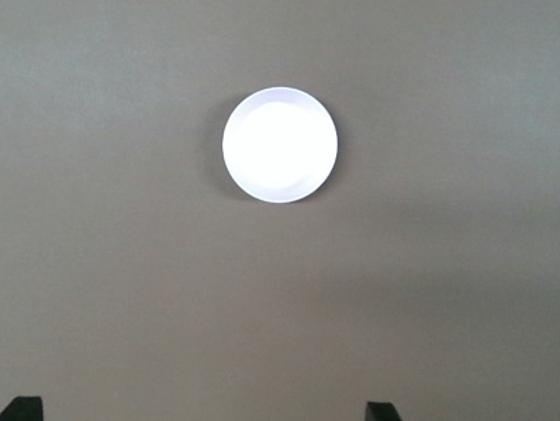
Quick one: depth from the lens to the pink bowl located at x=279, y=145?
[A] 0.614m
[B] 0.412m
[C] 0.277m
A
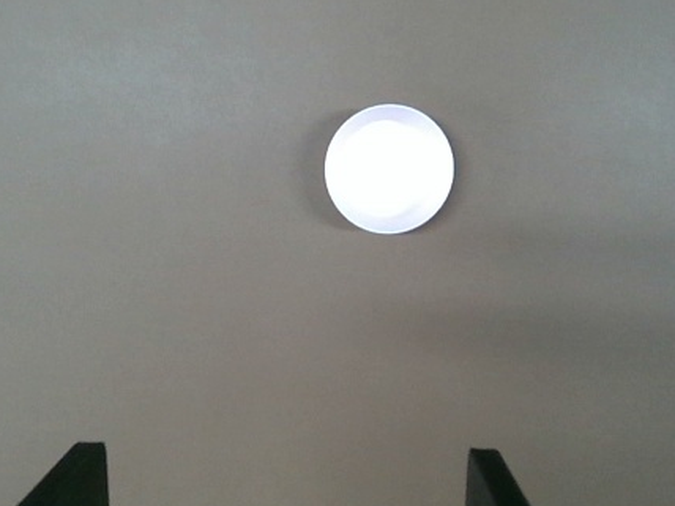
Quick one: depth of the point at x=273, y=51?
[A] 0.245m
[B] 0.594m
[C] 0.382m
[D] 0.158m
B
